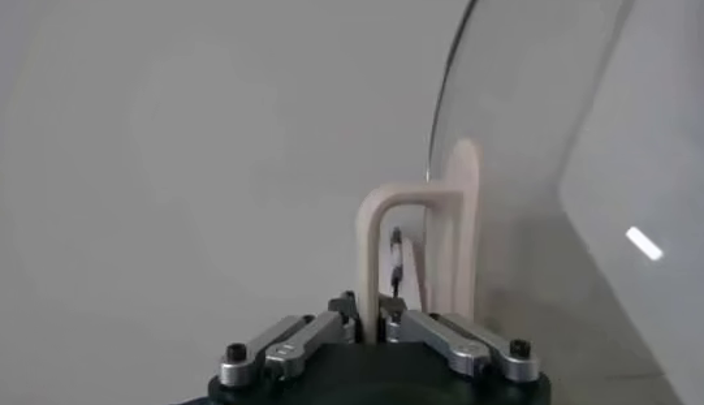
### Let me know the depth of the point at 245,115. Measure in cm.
54.6 centimeters.

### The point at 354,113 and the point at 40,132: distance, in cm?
41.4 centimeters.

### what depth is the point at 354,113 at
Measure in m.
0.548 meters.

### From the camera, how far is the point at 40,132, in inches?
21.7 inches.

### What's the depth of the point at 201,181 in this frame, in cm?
60.3 centimeters.

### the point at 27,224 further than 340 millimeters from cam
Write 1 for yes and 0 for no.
1

